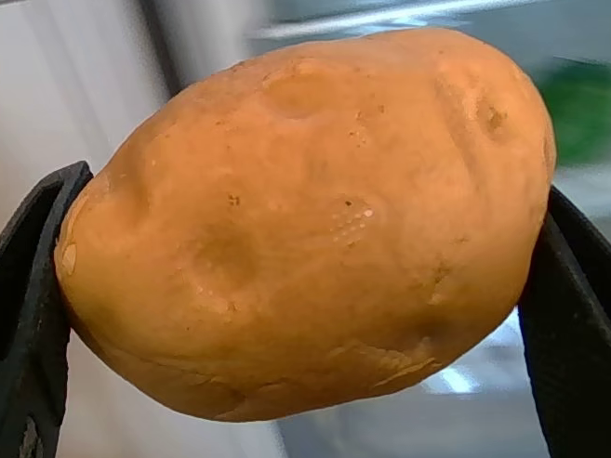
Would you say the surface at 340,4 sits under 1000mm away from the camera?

Yes

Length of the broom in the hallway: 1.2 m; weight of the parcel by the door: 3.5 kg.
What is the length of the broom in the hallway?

The broom in the hallway is 1.2 m long.

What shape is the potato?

The potato is a lumpy, rounded oval.

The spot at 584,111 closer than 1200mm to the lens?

Yes

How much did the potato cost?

I can't tell from the photo.

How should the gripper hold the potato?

It should grip the potato firmly enough not to drop it, but gently enough not to bruise its skin.

